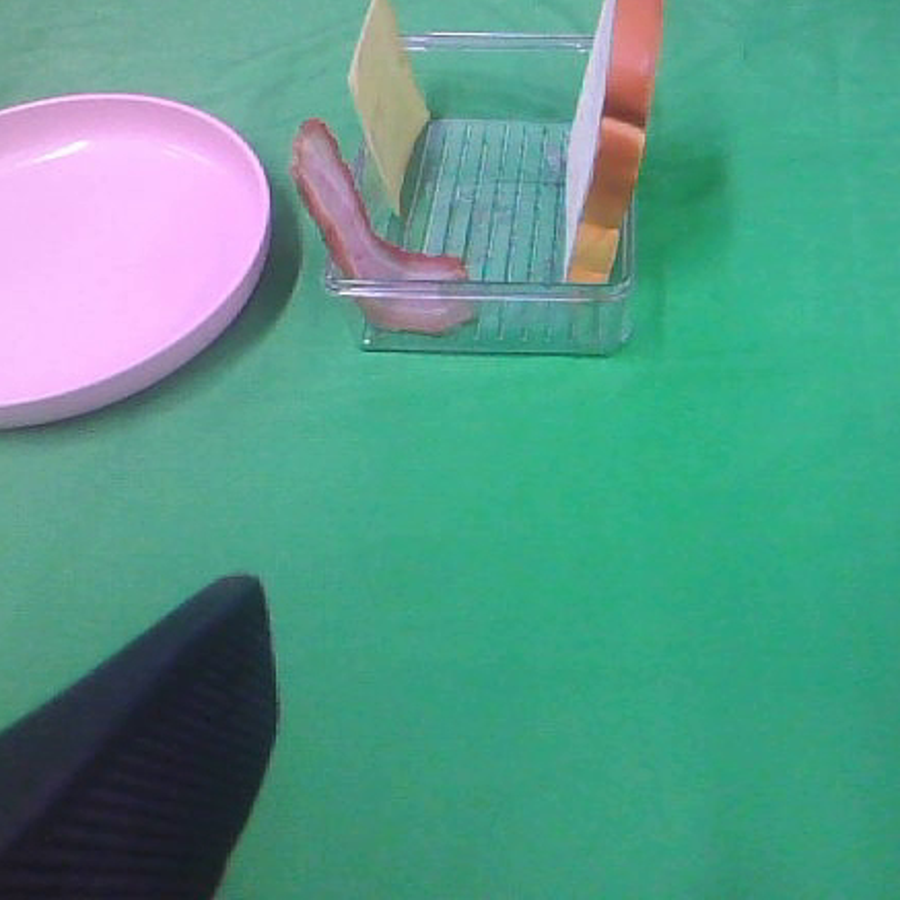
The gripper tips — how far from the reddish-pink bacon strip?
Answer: 350 millimeters
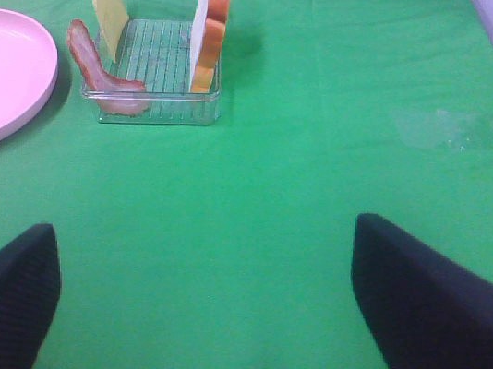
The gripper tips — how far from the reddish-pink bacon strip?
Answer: 350 millimeters
